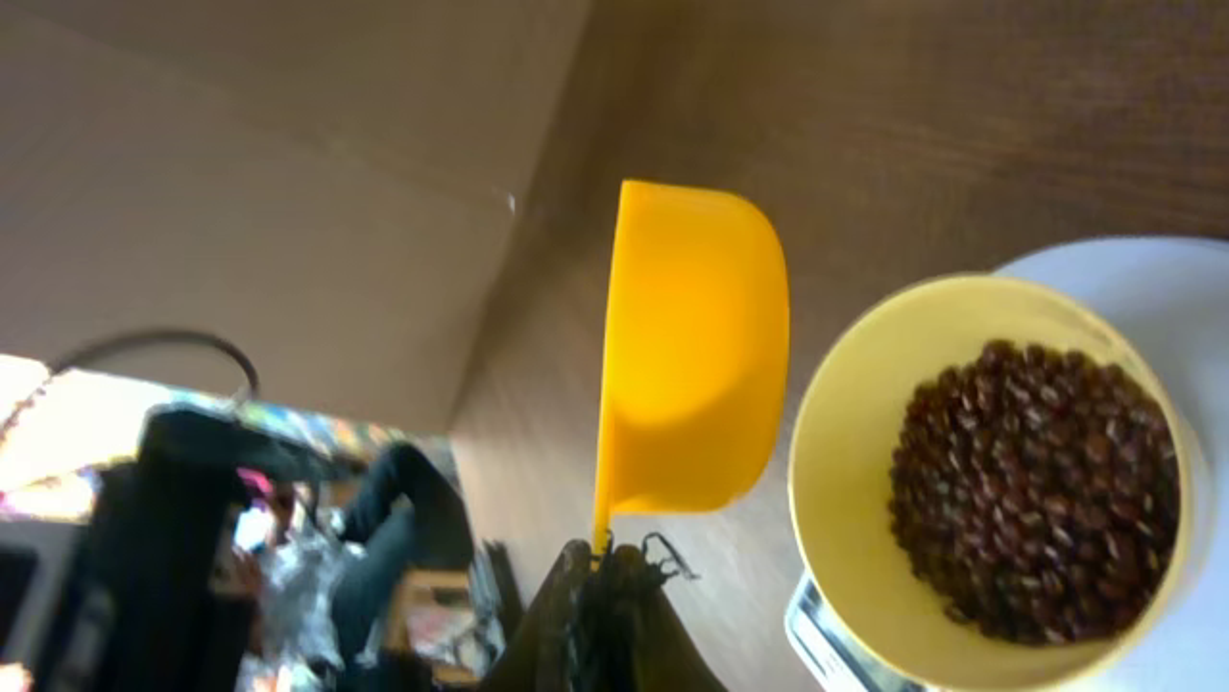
<question>If the camera swivels sideways, in which direction, left or right, is the scale near (x=1149, y=281) lost before it is ever centred?</question>
<answer>Left</answer>
<question>If the robot grabbed at the view's centre and missed the scale near (x=1149, y=281), which way should the next attempt move, right or left?</question>
<answer>Right</answer>
<question>Would you be wrong to say the pale yellow round bowl near (x=924, y=333) is in neither the centre nor the right of the picture?</question>
<answer>Yes</answer>
